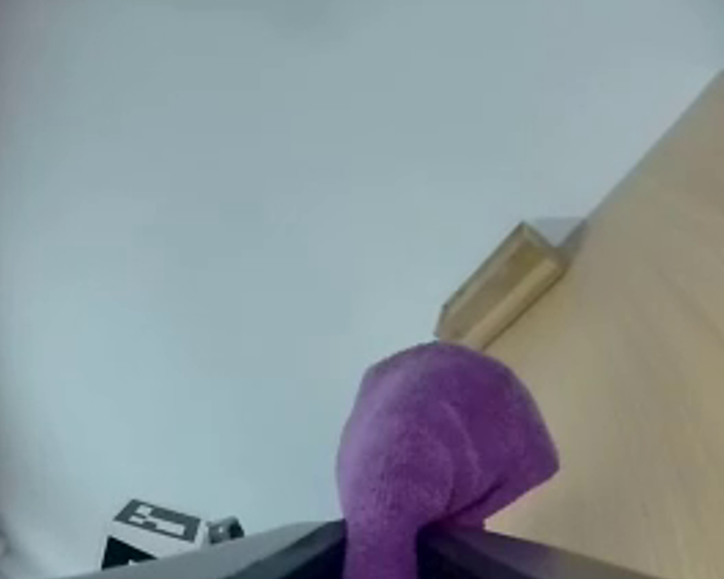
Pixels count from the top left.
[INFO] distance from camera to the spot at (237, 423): 1114 mm
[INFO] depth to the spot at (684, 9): 468 mm
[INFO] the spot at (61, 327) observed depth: 1187 mm
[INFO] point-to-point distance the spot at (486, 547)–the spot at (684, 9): 777 mm
